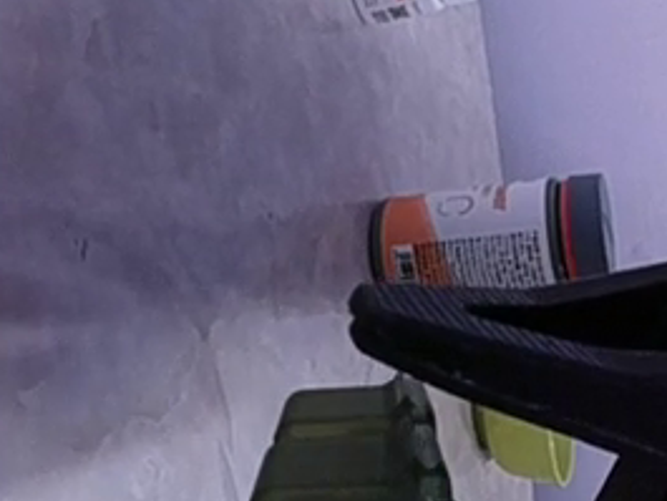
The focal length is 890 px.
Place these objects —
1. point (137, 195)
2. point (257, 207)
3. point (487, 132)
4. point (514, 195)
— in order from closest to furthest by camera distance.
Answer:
point (137, 195), point (257, 207), point (514, 195), point (487, 132)

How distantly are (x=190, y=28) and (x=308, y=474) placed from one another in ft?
0.697

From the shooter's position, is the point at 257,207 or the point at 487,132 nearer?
the point at 257,207

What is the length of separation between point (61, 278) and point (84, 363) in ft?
0.073

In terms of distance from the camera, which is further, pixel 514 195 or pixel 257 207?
pixel 514 195

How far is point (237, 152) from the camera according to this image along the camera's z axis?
30.3 cm

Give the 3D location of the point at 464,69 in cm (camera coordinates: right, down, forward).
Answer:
(9.8, -13.5, 65.1)

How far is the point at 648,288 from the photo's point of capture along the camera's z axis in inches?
5.43

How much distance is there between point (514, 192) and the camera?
39.4 cm

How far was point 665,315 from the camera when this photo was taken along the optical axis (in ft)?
0.455

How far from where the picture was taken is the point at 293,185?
13.51 inches

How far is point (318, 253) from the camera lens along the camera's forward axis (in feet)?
1.179

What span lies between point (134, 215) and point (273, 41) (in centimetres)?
12.4

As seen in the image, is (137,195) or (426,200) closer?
(137,195)

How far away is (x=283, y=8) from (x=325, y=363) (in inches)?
5.67

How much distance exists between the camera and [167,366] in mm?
249

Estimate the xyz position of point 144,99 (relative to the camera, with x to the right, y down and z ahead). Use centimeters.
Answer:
(-5.5, -4.4, 25.3)

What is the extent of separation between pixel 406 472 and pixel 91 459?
13.6 cm

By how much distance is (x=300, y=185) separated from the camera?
350mm

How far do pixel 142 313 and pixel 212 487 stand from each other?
6.2 cm

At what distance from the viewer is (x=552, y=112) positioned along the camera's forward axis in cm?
78.9

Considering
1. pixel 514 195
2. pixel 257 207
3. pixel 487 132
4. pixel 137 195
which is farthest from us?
pixel 487 132

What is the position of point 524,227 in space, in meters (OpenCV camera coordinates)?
(0.084, -0.010, 0.384)
